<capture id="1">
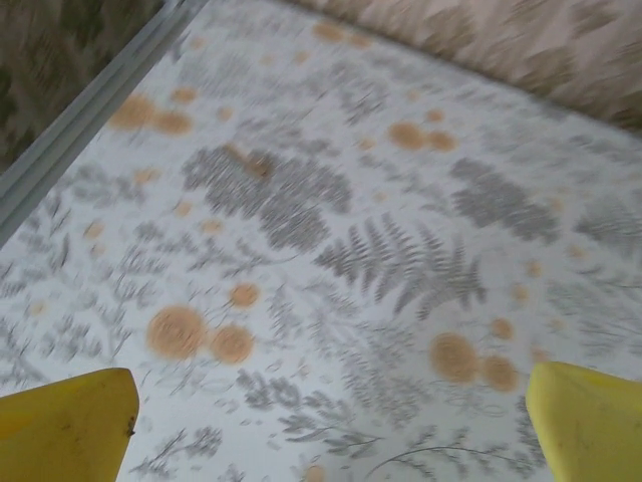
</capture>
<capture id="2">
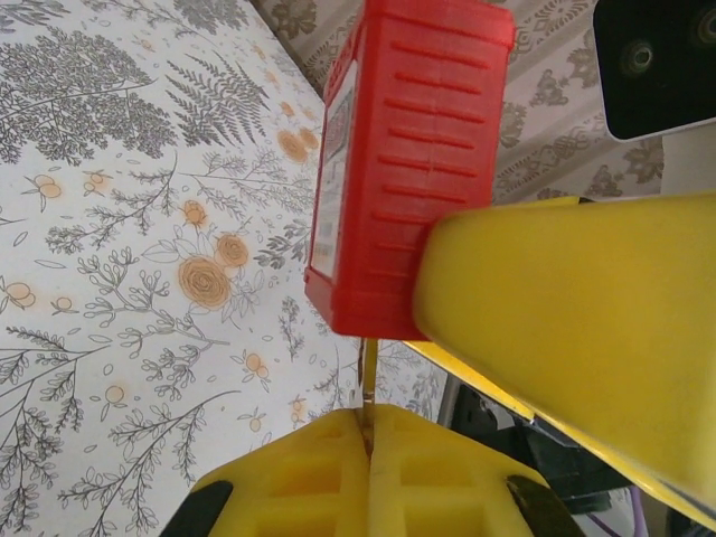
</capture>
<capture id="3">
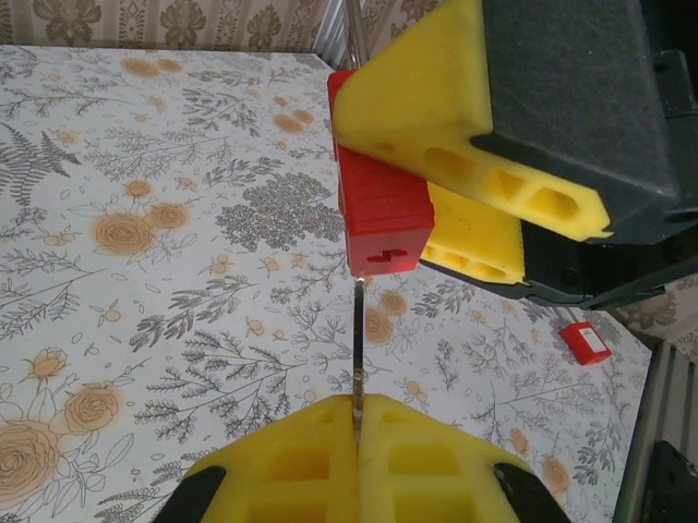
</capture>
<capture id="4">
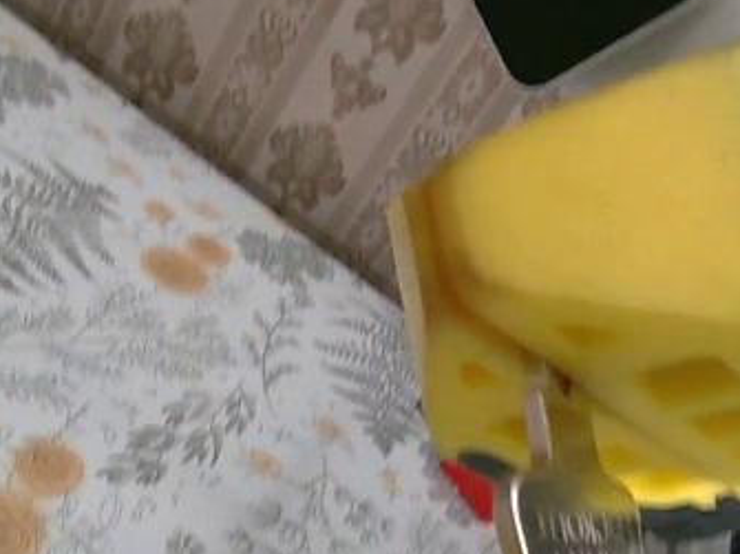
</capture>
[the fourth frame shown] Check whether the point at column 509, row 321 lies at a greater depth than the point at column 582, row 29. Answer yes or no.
No
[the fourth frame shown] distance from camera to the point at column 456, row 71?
Around 61.3 cm
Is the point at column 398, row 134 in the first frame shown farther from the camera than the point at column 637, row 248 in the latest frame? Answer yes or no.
Yes
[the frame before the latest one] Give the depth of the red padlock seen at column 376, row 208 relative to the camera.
Around 9.6 cm
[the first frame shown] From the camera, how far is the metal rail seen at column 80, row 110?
Around 37.2 cm
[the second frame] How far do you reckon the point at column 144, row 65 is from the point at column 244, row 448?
Around 30.6 cm
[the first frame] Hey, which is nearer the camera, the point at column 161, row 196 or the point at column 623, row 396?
The point at column 623, row 396
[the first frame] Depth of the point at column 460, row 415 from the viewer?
Around 29.5 cm
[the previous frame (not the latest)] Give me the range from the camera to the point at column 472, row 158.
Around 8.4 cm
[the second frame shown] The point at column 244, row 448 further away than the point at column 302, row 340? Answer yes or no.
No
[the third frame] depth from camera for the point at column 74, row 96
Around 41.6 cm
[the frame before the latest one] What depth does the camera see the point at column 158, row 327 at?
Around 29.8 cm
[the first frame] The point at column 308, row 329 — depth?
Around 30.3 cm
